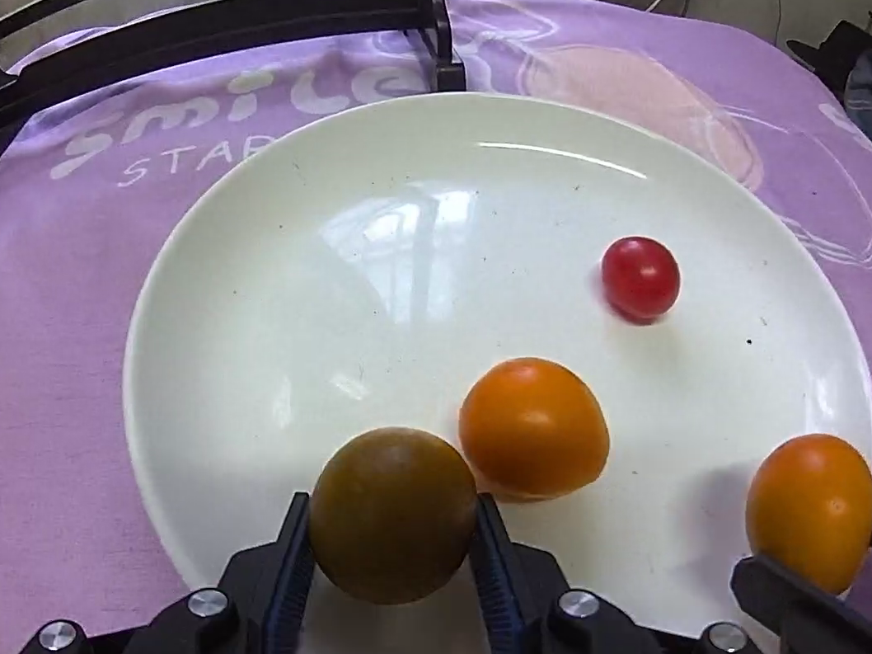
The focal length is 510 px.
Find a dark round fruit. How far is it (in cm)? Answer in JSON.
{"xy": [396, 494], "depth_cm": 9.7}
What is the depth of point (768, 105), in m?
0.27
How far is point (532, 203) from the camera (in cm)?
20.2
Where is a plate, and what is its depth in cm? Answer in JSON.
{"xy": [409, 244], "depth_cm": 19.1}
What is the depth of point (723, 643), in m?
0.06
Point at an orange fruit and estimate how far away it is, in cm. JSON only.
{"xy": [532, 430], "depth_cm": 11.8}
